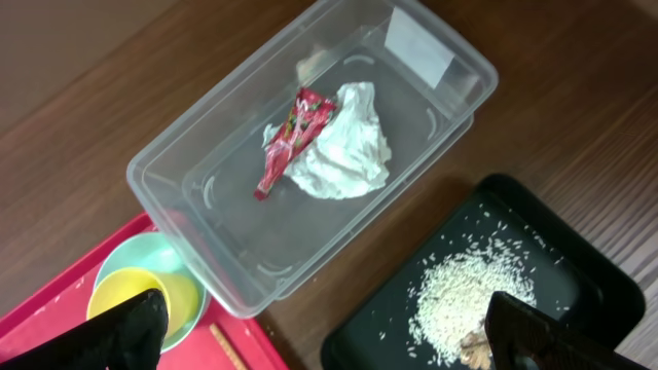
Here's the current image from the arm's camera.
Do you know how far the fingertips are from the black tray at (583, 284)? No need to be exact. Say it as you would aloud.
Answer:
Thirty-nine centimetres
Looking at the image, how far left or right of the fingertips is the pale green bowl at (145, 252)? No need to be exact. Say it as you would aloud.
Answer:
Left by twenty centimetres
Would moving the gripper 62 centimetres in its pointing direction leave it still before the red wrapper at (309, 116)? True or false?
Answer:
False
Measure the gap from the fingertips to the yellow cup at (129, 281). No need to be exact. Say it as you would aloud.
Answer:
Thirty-one centimetres
